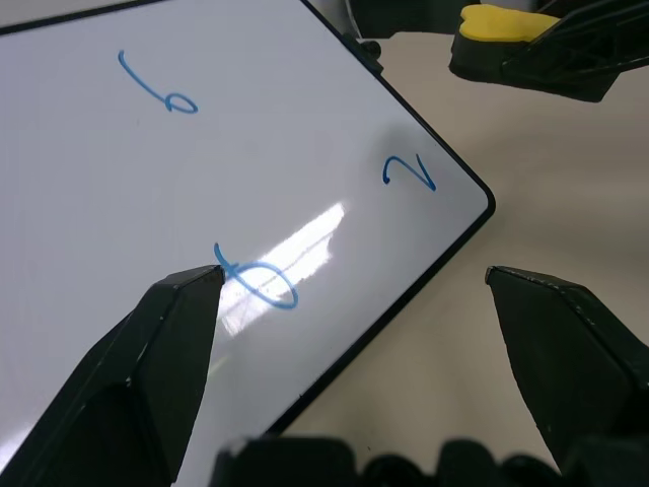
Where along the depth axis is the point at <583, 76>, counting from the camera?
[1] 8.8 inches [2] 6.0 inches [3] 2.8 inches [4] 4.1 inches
[2] 6.0 inches
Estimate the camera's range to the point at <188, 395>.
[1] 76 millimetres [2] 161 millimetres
[1] 76 millimetres
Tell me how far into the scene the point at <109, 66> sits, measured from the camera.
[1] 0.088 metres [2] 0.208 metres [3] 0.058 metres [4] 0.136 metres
[2] 0.208 metres
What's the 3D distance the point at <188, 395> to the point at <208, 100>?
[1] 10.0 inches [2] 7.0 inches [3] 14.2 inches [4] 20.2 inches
[2] 7.0 inches
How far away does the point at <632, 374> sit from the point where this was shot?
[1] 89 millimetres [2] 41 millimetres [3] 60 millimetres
[3] 60 millimetres
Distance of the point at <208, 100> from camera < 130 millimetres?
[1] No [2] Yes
[1] No
